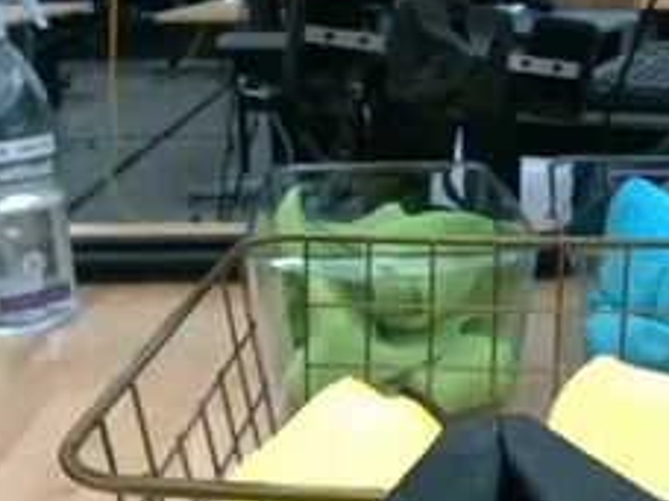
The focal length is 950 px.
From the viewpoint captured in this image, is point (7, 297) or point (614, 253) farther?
point (7, 297)

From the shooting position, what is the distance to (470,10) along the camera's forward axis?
580mm

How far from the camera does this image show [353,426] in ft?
1.070

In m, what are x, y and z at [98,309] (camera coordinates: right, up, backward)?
(-0.174, -0.045, -0.722)

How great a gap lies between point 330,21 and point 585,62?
0.528 ft

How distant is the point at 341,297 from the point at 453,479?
0.417 metres

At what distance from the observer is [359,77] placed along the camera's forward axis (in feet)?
2.015

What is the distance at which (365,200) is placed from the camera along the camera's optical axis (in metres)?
0.625

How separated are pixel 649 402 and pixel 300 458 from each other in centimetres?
12.7

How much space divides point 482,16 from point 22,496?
0.370 meters

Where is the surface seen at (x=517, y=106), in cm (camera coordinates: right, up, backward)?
(11.8, 9.1, -60.5)

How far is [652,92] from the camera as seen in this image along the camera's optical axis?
1.090m

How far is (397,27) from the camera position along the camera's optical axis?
56.3 cm

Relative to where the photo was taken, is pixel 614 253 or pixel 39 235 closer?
pixel 614 253

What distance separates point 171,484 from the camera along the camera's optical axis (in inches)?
8.95

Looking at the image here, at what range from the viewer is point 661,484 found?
0.956 ft

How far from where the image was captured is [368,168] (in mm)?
655

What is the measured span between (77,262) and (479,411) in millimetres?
390

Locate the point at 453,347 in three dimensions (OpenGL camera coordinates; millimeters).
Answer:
(67, -54, -524)

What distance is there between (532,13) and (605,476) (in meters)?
0.559
